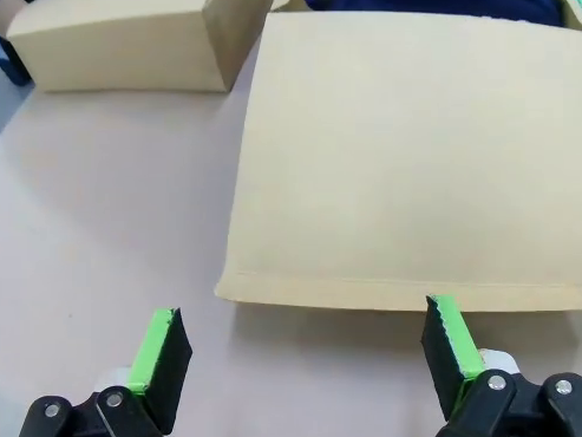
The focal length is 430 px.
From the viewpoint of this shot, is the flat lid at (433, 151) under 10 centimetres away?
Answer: no
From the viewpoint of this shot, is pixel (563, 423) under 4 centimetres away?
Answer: no
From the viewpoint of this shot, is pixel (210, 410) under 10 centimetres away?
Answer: no
